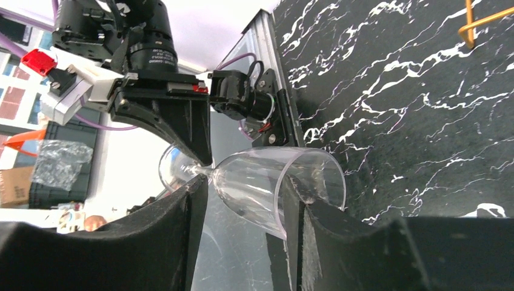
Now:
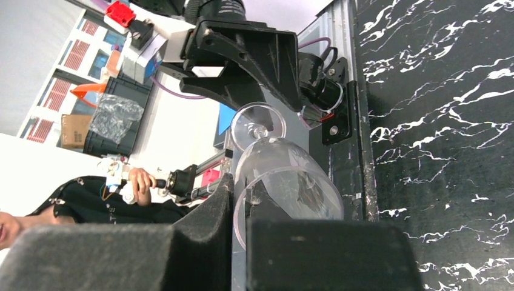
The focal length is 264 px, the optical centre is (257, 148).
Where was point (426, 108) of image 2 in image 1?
[344, 105]
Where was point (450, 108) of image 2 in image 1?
[362, 102]
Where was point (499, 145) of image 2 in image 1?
[403, 128]
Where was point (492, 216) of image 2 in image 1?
[408, 192]
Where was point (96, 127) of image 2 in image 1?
[40, 177]
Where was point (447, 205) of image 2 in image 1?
[374, 190]
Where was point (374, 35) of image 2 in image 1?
[293, 45]
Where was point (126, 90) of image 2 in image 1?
[70, 132]
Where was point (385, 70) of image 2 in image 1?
[306, 75]
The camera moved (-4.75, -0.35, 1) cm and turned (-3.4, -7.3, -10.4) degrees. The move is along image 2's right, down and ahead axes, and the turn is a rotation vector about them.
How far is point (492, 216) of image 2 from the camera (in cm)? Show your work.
In image 1: (408, 192)
Lens distortion: small
With the camera's turn undone = (408, 192) rotated by (3.4, 7.3, 10.4) degrees = (444, 211)
Parallax in x = 444 - 492 = -48 px
Pixels from centre = 444 - 257 = 187 px
Depth = (focal length * move right - pixels from centre * move ahead) / parallax = (264 * (-4.75) - 187 * 1) / (-48) = (-1254 - 187) / (-48) = -1441 / (-48) = 30.0 cm
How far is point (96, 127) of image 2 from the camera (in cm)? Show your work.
In image 1: (40, 177)
Lens distortion: small
With the camera's turn undone = (40, 177) rotated by (3.4, 7.3, 10.4) degrees = (91, 126)
Parallax in x = 91 - 96 = -5 px, too small to triangulate
Depth: about 200.9 cm
